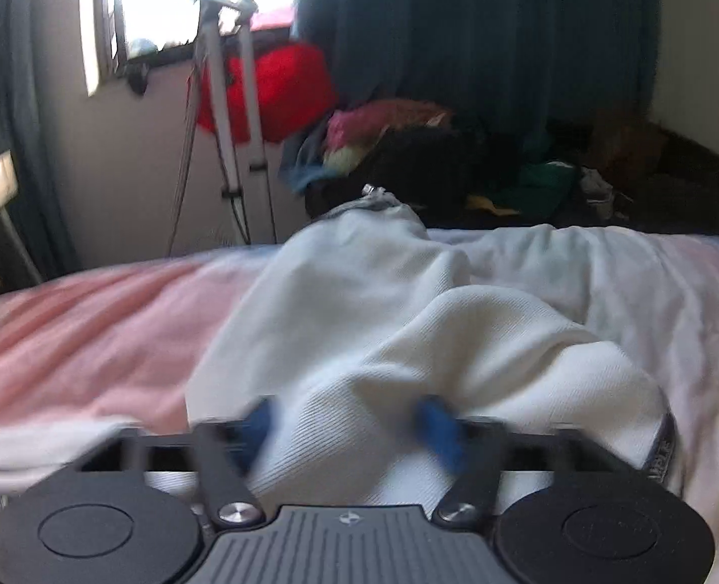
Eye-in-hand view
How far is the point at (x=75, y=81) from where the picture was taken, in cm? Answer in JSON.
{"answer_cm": 103.9}

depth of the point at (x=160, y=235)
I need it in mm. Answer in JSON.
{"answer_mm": 1412}

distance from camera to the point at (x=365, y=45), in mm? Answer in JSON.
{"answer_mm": 1049}

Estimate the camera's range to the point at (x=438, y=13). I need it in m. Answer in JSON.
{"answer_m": 1.007}

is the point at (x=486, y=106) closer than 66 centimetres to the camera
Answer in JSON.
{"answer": false}

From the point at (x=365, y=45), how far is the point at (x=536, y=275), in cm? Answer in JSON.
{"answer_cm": 108.2}

